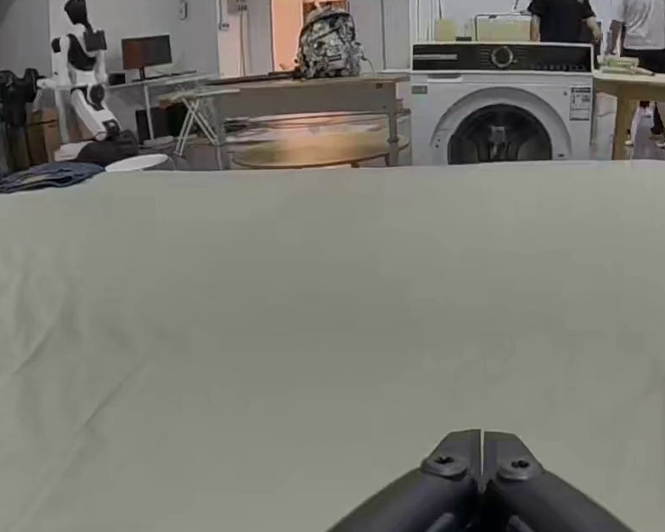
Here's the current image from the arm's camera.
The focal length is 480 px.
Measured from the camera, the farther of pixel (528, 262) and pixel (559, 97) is pixel (559, 97).
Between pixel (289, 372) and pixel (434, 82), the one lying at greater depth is pixel (434, 82).
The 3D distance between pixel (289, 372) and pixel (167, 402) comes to 10.8 cm.
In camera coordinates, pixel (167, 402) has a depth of 39.4 cm.
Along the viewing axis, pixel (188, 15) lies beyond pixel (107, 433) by 530.6 cm.
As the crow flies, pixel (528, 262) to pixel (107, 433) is 47.4 cm.
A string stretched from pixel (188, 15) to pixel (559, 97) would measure 575.8 cm.
